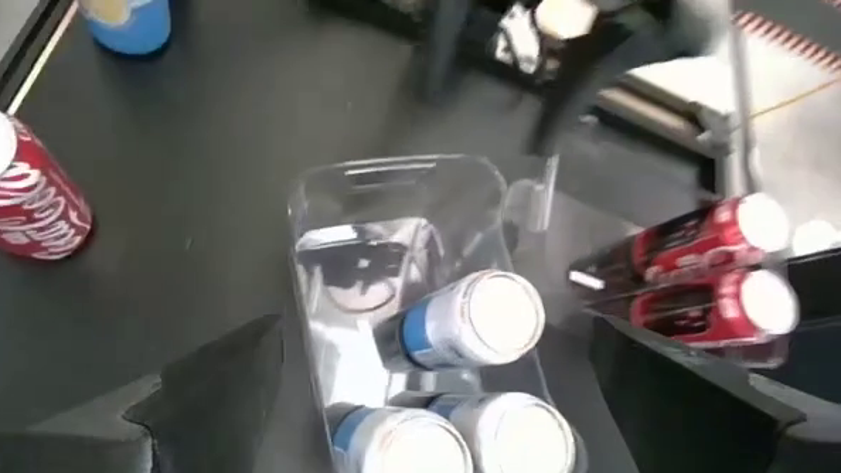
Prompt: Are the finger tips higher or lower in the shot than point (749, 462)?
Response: The finger tips are higher in the shot.

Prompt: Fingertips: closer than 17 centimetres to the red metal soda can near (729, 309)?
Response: No

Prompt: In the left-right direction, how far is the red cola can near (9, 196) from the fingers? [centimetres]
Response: 21.8 centimetres to the left, roughly.

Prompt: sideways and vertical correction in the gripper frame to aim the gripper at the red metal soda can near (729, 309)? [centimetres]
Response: The sideways and vertical offset from the gripper's axis to the red metal soda can near (729, 309) is 27.8 centimetres to the right and 12.2 centimetres down.

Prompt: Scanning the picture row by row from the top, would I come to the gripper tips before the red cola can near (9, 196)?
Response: No.

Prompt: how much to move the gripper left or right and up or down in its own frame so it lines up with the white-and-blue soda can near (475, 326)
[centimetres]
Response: Shift 4.5 centimetres to the right and 9.3 centimetres down.

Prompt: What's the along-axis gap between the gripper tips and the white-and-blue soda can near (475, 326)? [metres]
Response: Estimated 0.172 metres.

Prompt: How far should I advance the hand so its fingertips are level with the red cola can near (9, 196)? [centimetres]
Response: 14.6 centimetres ahead.

